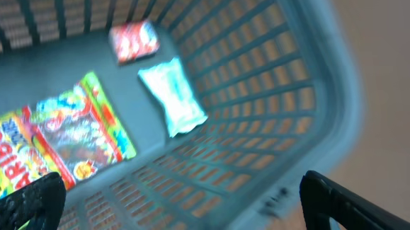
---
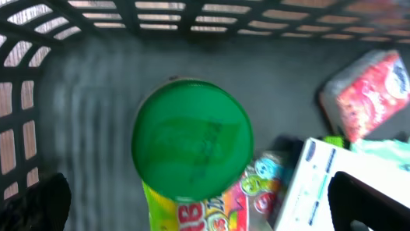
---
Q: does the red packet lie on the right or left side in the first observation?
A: Left.
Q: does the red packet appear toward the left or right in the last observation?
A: Right.
